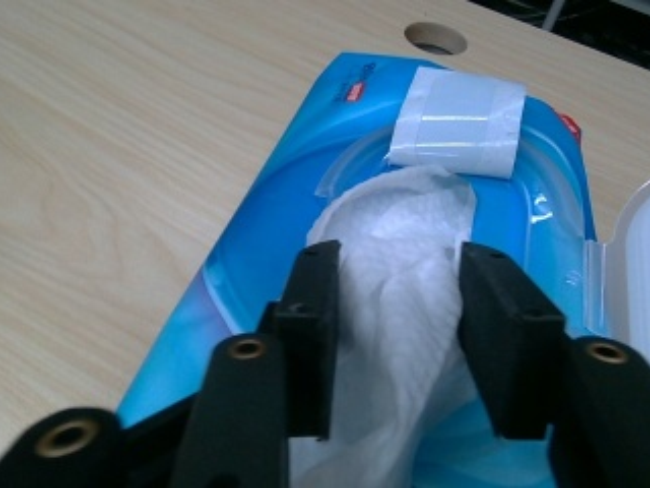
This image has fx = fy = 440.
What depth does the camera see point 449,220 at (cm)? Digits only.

10.1

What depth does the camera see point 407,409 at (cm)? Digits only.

7.7

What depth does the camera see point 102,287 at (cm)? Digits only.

18.2

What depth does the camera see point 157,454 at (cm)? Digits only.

6.2

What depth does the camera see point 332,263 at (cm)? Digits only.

8.7

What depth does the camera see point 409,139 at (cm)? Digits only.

13.5

